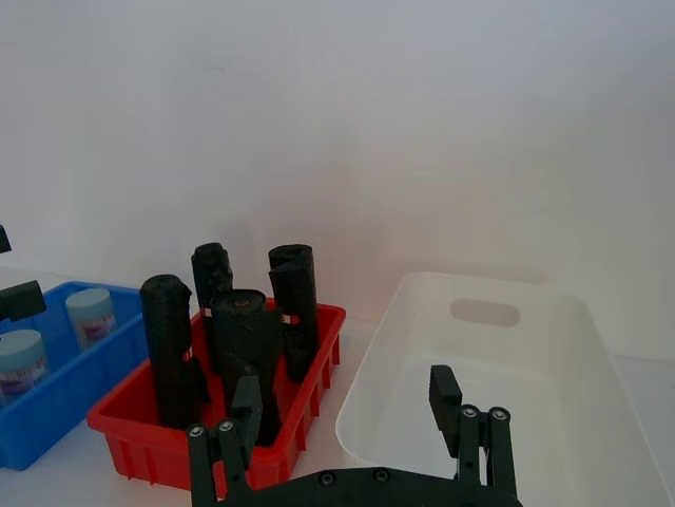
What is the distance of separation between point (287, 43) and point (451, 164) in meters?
0.248

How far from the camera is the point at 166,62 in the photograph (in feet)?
1.822

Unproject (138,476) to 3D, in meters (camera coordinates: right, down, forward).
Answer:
(-0.179, 0.202, 0.373)

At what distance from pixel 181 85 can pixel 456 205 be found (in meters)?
0.400

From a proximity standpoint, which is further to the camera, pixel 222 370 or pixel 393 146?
pixel 393 146

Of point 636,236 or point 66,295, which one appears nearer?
point 636,236

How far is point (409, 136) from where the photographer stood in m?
0.505

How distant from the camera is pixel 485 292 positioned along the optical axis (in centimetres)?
48.9

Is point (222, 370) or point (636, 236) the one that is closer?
point (222, 370)

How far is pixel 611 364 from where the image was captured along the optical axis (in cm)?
33.6

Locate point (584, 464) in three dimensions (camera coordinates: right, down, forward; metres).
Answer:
(0.215, 0.181, 0.355)

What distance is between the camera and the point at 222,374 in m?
0.355

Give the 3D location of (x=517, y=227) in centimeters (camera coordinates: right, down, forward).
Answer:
(22.4, -3.3, 51.0)

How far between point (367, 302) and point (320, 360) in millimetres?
208

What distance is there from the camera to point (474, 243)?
534mm

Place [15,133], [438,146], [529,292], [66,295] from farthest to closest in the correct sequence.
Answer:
1. [15,133]
2. [66,295]
3. [438,146]
4. [529,292]

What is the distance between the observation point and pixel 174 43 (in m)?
0.542

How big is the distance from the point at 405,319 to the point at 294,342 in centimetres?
13.5

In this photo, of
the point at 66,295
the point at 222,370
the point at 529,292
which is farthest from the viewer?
the point at 66,295

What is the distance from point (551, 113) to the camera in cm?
45.1

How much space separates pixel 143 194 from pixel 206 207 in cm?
11.0

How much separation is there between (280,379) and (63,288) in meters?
0.340

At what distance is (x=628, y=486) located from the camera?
280mm
